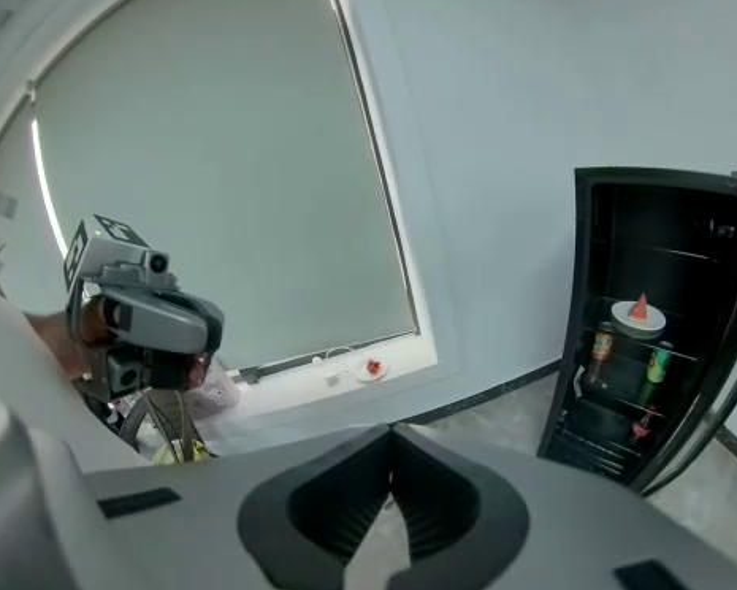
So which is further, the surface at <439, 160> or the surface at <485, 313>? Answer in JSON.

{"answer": "surface at <485, 313>"}

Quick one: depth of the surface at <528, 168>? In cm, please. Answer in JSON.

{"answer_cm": 73.6}

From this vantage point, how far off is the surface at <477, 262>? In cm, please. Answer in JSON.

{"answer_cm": 82.9}

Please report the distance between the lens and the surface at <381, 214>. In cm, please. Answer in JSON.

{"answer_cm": 89.3}

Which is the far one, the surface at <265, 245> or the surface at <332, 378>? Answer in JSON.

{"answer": "surface at <332, 378>"}

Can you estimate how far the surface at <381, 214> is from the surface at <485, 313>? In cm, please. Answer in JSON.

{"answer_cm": 57.2}

